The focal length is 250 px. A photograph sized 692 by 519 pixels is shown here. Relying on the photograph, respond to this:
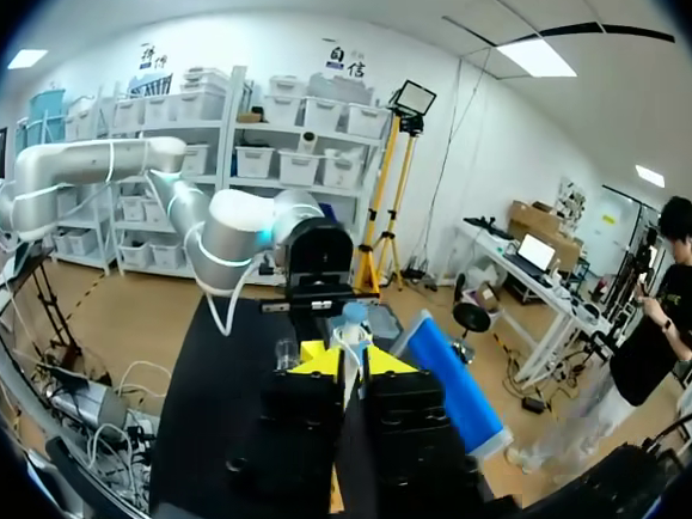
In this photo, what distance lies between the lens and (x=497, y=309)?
2041 millimetres

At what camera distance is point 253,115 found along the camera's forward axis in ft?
4.849

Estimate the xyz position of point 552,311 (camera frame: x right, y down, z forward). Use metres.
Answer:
(2.861, 0.739, 2.579)

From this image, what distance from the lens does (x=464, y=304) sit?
5.822 feet

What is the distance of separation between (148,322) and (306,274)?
6.288 feet

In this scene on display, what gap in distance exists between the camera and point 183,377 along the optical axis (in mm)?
481

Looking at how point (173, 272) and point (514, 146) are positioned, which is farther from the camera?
point (514, 146)

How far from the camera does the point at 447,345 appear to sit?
390 mm

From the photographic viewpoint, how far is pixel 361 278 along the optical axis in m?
2.243

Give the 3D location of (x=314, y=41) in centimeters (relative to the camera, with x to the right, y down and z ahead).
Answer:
(-30.8, -198.3, 164.6)

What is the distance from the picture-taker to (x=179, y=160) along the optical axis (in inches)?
20.41

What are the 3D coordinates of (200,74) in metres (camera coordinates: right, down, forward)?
(-1.067, -1.316, 1.217)

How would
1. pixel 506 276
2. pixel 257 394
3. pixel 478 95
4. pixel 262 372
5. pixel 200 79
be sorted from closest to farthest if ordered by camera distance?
pixel 257 394 → pixel 262 372 → pixel 200 79 → pixel 478 95 → pixel 506 276

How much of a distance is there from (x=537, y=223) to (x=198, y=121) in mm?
3824

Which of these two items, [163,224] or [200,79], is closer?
[200,79]

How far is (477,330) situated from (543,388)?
0.939 metres

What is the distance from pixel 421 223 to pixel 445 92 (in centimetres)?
148.3

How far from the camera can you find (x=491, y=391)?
144.4 centimetres

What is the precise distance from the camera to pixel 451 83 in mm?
2004

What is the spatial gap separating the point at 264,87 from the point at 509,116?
279.4 centimetres

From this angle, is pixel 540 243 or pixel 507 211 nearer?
pixel 540 243

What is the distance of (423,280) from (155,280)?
2.860 metres

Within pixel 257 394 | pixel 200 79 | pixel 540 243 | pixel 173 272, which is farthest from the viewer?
pixel 173 272
